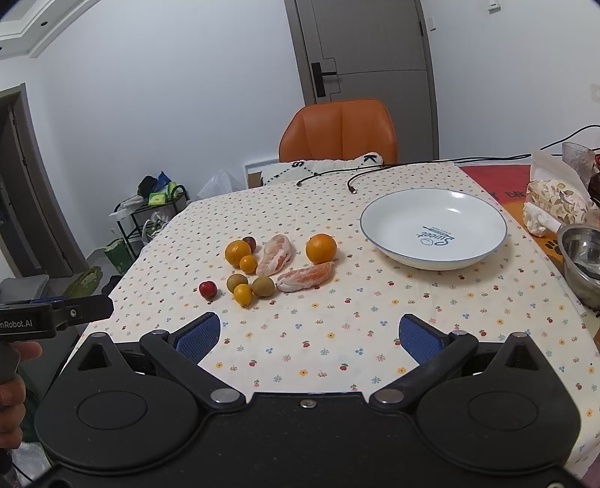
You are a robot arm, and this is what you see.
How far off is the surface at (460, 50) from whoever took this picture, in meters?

Depth: 1.037 meters.

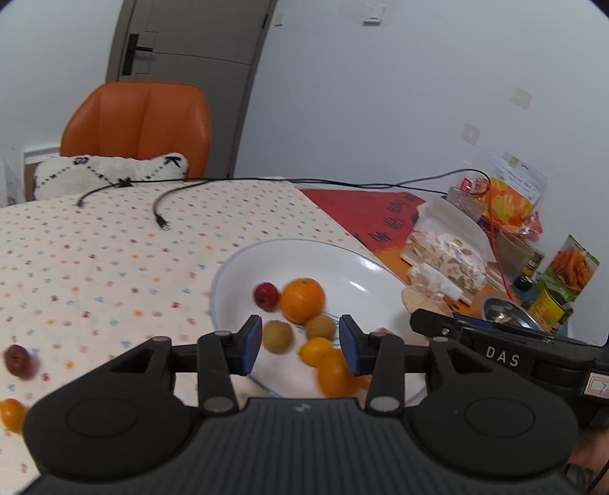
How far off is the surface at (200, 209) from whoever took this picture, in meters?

Depth: 0.392 meters.

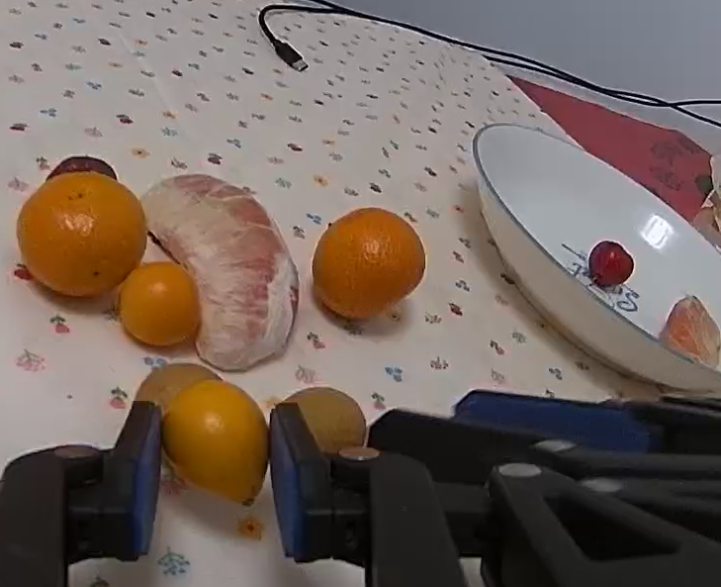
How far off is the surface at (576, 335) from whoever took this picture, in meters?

Depth: 0.323 meters.

